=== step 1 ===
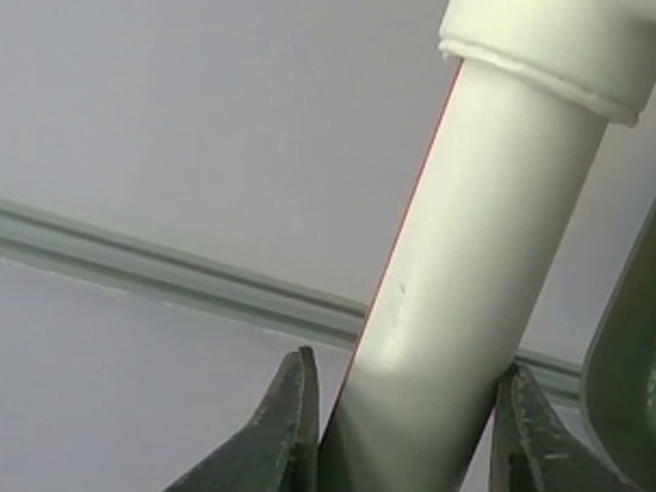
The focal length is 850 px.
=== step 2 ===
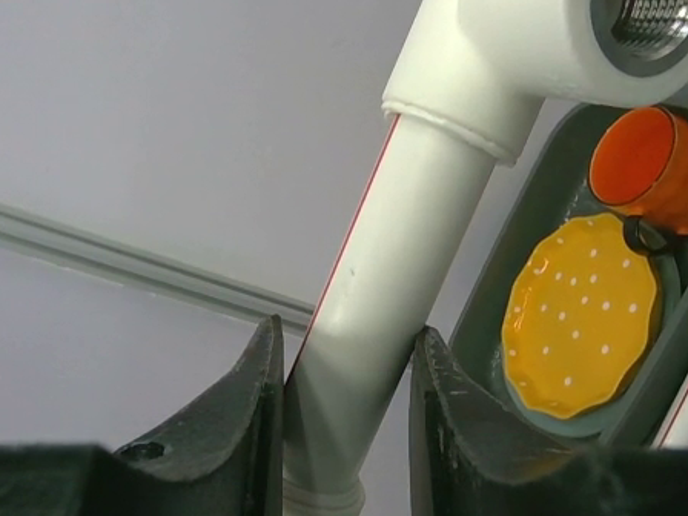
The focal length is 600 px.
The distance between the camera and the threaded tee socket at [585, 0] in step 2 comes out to 0.09 metres.
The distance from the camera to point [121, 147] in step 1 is 0.63 metres.
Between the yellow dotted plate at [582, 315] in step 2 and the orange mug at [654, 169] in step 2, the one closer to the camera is the orange mug.
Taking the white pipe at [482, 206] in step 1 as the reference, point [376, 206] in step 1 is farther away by 0.53 metres.
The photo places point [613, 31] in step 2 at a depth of 0.11 metres.
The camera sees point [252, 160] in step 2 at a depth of 0.61 metres.
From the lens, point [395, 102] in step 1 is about 0.61 metres away.
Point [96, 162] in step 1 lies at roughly 0.63 metres from the camera.
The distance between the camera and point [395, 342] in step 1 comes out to 0.13 metres.
